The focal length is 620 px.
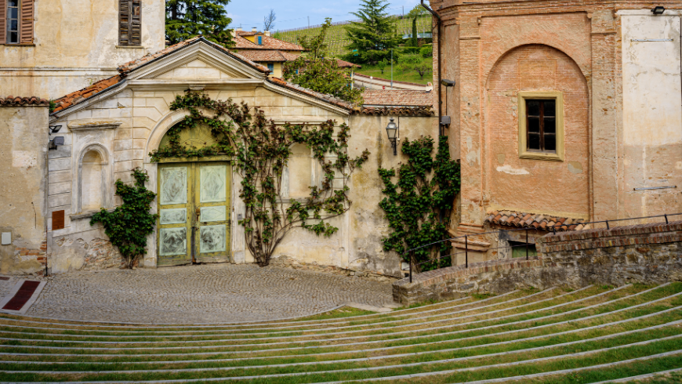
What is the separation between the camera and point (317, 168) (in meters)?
14.9

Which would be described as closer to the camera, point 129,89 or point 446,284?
point 446,284

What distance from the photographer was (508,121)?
13148 millimetres

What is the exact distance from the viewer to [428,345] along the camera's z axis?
7594mm

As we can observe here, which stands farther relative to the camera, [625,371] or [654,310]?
[654,310]

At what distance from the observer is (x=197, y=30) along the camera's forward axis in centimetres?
3559

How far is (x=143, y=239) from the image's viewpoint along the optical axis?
540 inches

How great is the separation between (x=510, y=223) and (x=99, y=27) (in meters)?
13.3

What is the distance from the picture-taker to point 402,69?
60.8 m

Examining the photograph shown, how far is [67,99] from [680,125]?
40.8 feet

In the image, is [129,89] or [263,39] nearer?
[129,89]

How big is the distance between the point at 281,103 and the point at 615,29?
7.28 metres

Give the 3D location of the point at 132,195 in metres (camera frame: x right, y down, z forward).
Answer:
(-4.55, 0.08, 13.51)

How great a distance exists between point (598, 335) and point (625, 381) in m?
1.69

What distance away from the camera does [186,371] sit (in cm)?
657

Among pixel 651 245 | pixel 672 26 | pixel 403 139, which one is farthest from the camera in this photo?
pixel 403 139

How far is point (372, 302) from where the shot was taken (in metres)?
12.4

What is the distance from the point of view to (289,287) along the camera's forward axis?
13.4 m

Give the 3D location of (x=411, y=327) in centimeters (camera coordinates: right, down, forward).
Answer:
(100, 191, 869)

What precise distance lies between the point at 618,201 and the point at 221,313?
7812 millimetres

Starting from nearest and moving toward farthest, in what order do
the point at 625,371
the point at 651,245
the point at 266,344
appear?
the point at 625,371, the point at 266,344, the point at 651,245

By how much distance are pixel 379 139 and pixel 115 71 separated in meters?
9.26

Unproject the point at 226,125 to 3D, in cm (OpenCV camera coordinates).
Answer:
(-265, -154, 1438)
